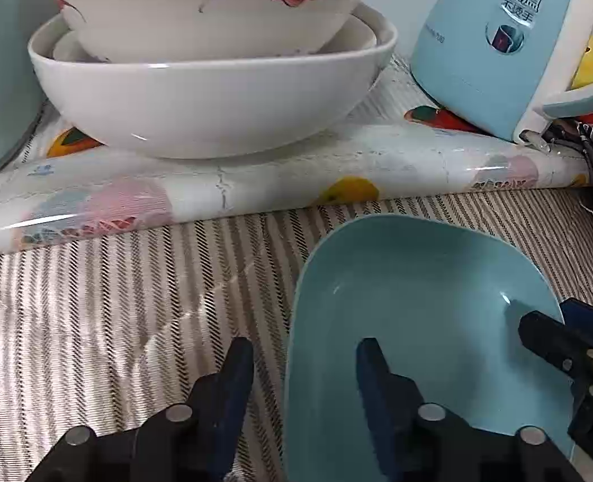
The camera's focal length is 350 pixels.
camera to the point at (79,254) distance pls Roughly 14.1 centimeters.
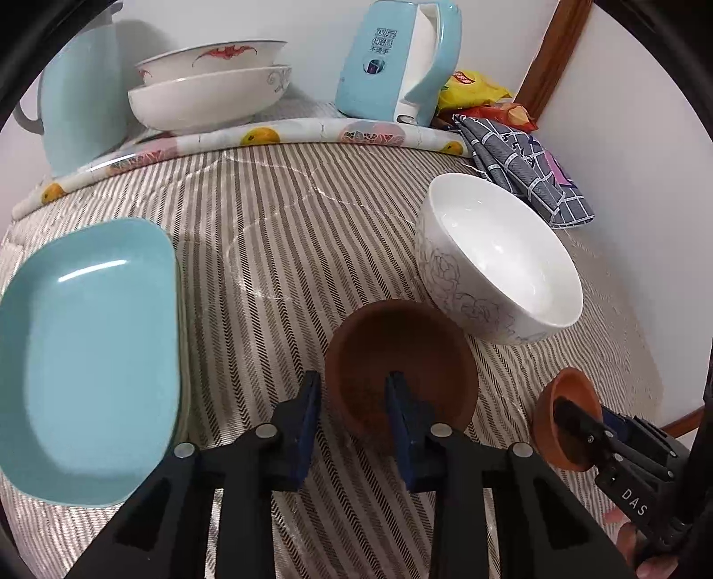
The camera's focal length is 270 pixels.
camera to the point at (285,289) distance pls Roughly 15.3 centimeters.
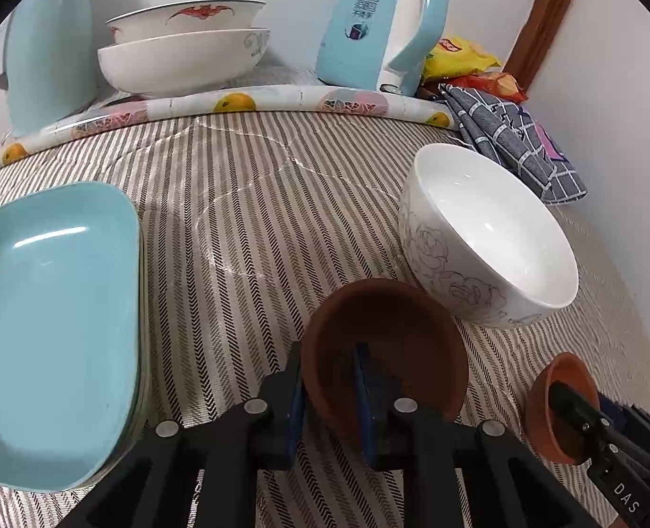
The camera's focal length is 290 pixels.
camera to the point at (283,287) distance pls Roughly 14.6 centimeters.
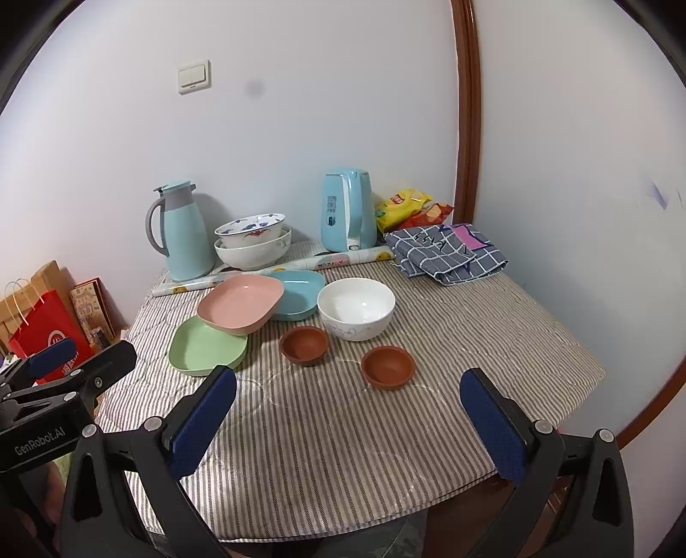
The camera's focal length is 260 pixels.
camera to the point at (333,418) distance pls Roughly 30.4 centimeters.
